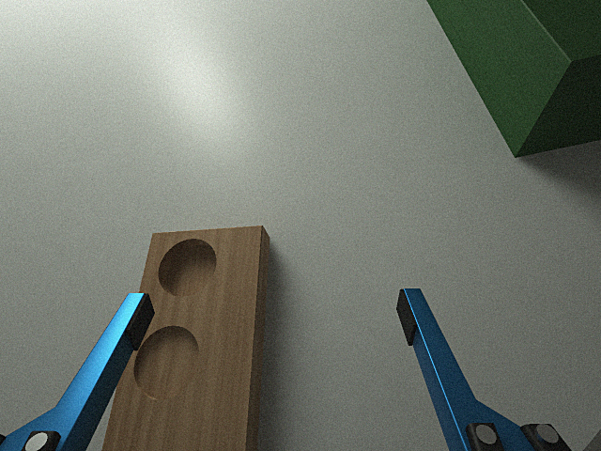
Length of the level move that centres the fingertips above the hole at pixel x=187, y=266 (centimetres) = 6
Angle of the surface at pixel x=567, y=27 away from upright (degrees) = 90
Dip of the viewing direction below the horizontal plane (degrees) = 61
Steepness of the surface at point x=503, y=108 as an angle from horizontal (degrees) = 90
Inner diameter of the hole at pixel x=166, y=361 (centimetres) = 3
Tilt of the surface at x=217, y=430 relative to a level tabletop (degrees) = 0
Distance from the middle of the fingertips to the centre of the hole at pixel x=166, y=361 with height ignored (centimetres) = 6
